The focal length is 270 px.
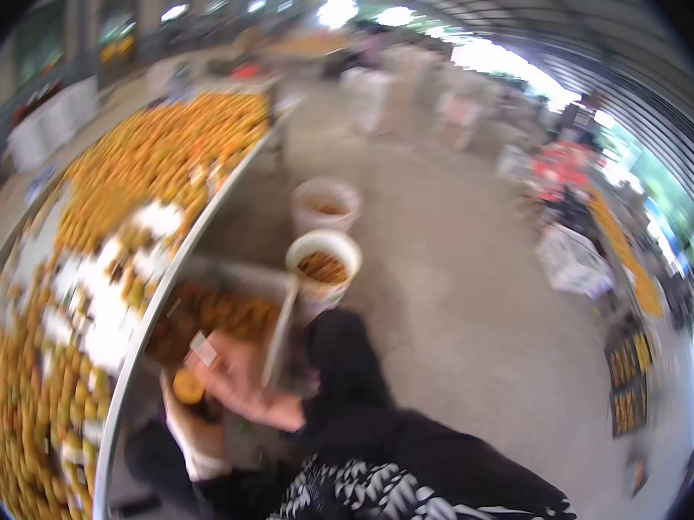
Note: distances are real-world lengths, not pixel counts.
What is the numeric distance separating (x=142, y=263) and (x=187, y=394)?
447 millimetres

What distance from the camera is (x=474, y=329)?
1.06 meters

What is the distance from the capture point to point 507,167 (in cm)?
195.0

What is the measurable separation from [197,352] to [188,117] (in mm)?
1227

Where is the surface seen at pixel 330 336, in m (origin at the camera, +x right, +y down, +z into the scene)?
(-0.031, 0.146, 0.495)

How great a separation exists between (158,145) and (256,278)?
0.71m

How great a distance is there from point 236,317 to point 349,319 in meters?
0.41

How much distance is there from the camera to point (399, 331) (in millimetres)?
981

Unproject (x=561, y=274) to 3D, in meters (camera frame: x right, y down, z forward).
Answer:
(1.298, 0.062, 1.228)

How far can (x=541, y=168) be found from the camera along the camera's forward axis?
1508mm

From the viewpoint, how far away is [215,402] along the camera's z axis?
0.936 feet

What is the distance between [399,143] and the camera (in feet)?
6.70

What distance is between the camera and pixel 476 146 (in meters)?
2.23

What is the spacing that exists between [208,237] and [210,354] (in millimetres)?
1010

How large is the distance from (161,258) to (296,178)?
1.05m

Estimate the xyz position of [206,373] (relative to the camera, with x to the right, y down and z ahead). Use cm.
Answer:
(-15.7, 12.5, 25.0)

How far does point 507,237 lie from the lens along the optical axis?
60.82 inches

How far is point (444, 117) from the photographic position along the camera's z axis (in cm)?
227.1
